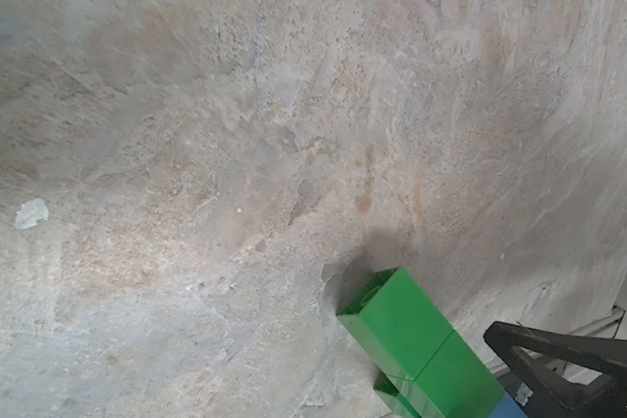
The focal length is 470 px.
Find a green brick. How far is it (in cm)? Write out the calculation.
Position in the image: (392, 316)
Endpoints: (365, 350), (428, 298)
Size in the image = sqrt((428 - 365)^2 + (350 - 298)^2) = 82 px
True size ≈ 3.8 cm
Distance = focal length * true size / size in the image = 470 * 3.8 / 82 = 21.8 cm
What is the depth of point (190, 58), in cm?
14.0
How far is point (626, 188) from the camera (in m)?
0.49
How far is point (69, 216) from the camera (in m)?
0.13
